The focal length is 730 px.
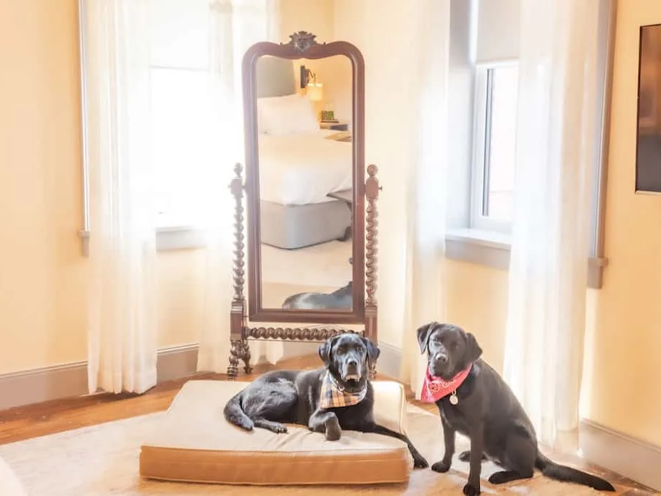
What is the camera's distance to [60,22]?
348cm

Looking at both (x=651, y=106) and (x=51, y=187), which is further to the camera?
(x=51, y=187)

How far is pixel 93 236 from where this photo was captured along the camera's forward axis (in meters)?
3.57

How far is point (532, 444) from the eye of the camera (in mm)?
2728

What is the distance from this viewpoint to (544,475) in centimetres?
278

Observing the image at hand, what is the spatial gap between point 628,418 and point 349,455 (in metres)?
1.10

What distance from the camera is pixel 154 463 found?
2.70 meters

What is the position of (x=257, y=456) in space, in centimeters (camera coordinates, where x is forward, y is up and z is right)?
(267, -76, -27)

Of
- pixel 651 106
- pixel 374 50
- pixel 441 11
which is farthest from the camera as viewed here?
pixel 374 50

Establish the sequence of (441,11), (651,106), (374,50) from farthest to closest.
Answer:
(374,50) > (441,11) > (651,106)

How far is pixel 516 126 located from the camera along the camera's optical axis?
9.97ft

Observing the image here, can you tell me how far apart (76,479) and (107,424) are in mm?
565

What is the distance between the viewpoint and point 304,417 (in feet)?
9.66

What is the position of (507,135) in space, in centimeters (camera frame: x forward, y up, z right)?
(360, 55, 87)

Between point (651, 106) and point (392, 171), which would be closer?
point (651, 106)

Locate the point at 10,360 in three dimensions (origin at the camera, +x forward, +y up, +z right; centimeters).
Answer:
(353, -55, -156)

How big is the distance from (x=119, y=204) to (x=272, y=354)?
1.20 meters

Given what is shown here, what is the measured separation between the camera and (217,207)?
3885 mm

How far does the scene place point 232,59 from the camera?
12.5 ft

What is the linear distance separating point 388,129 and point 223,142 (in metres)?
0.90

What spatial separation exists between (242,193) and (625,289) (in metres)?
1.81

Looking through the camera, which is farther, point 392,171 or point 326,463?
point 392,171

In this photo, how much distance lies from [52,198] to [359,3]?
1997mm
